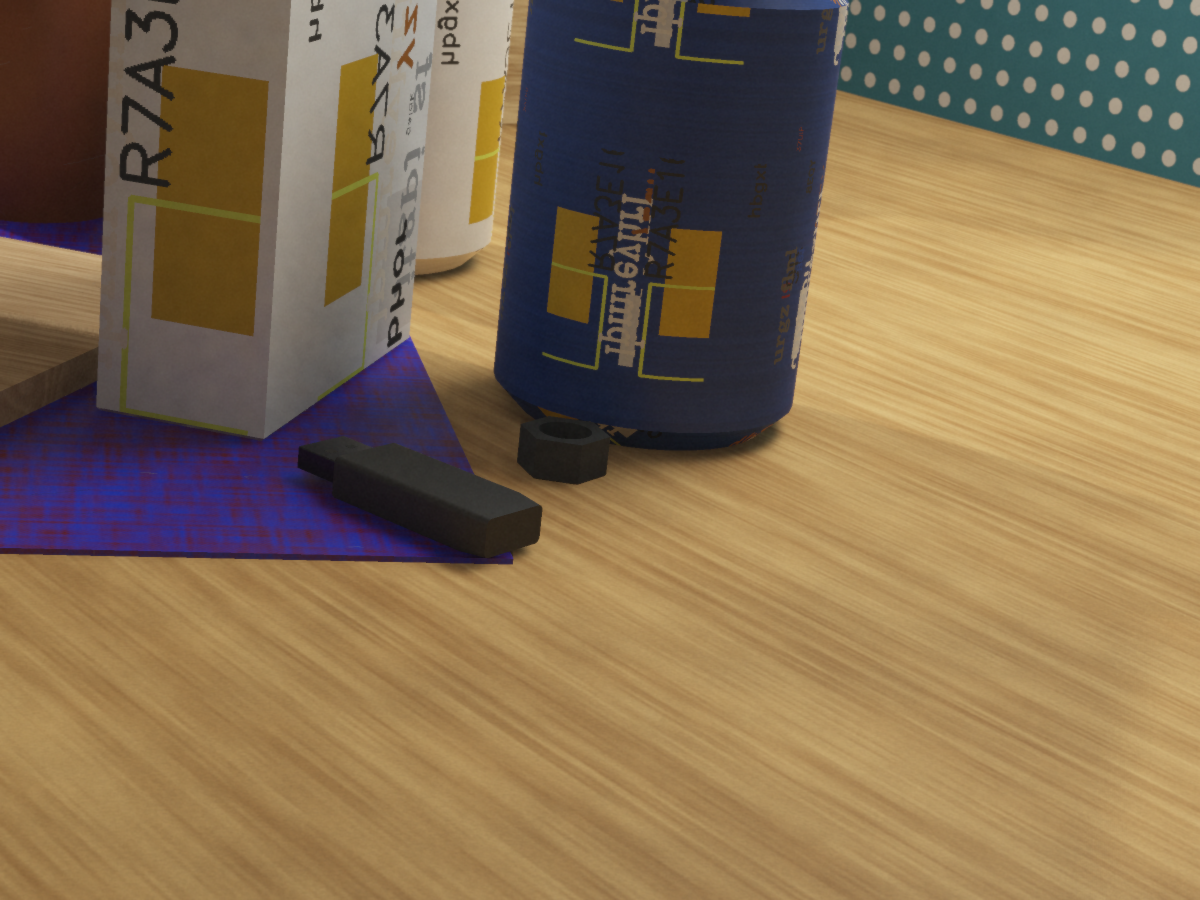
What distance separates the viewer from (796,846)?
31.2 cm

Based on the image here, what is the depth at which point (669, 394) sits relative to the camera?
18.26 inches

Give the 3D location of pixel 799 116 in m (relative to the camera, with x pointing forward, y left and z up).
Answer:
(0.456, -0.041, 0.068)

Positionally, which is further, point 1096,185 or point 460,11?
point 1096,185

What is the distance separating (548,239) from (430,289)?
0.399 feet

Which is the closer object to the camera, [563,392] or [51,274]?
[563,392]

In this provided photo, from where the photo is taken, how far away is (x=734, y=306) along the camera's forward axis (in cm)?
46.2

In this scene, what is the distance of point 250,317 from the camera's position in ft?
1.45

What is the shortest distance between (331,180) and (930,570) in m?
0.15

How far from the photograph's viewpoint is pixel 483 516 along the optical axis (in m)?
0.40

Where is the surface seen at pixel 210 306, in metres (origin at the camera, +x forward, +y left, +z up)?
(0.442, 0.077, 0.028)

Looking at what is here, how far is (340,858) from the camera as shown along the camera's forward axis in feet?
0.97

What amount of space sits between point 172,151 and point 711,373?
0.12 metres

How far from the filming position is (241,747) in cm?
32.3

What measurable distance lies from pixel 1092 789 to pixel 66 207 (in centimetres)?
36.0

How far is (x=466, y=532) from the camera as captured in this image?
1.310 feet

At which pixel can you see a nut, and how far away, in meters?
[563,450], 0.445 meters

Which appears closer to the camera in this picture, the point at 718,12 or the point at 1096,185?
the point at 718,12
